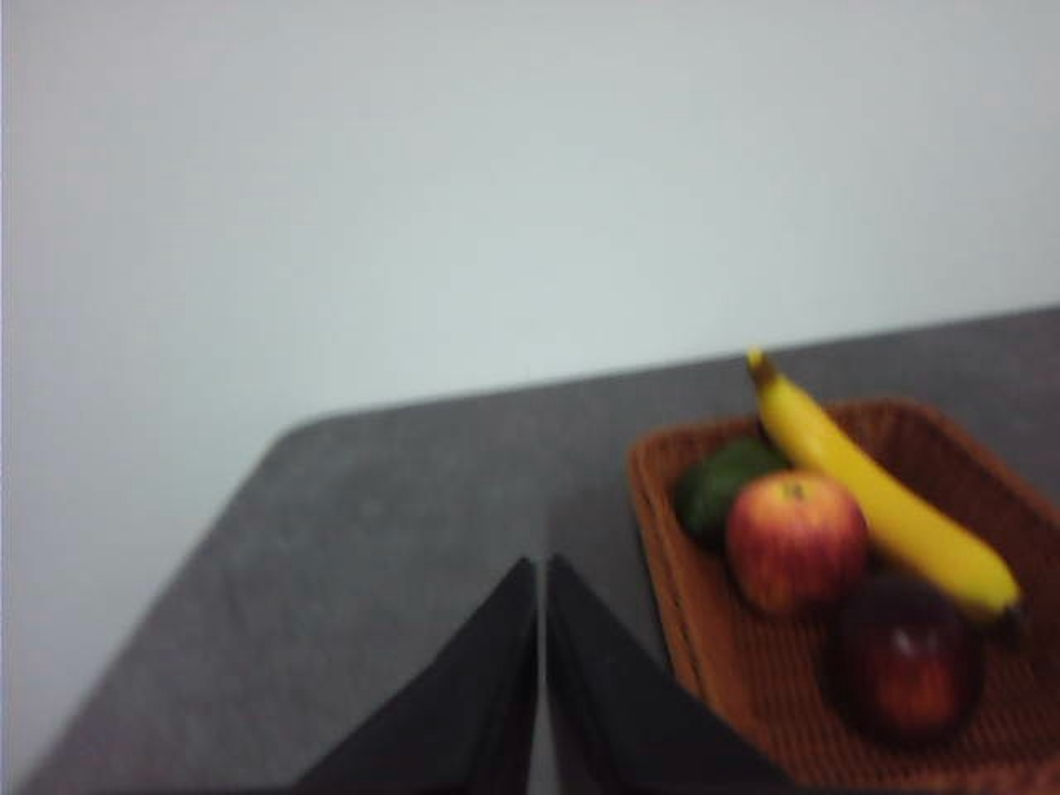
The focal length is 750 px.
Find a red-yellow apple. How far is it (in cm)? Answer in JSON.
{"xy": [797, 534], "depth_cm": 36.0}
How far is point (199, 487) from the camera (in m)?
0.792
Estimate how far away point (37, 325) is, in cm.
71.0
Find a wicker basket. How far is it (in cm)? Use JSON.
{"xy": [749, 663], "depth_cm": 36.7}
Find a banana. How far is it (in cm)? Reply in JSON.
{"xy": [918, 539], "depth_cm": 37.5}
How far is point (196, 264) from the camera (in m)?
0.696
